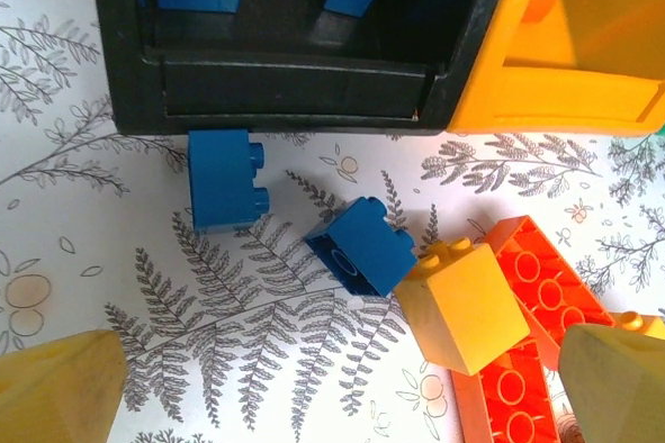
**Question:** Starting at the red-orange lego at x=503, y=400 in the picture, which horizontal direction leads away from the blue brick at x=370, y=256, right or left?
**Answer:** right

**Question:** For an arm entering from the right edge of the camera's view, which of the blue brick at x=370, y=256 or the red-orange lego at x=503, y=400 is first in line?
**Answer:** the red-orange lego

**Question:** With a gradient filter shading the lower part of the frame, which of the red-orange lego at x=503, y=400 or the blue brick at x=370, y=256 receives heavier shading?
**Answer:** the red-orange lego

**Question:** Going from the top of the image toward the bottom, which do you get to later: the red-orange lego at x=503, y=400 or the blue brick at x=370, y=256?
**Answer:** the red-orange lego

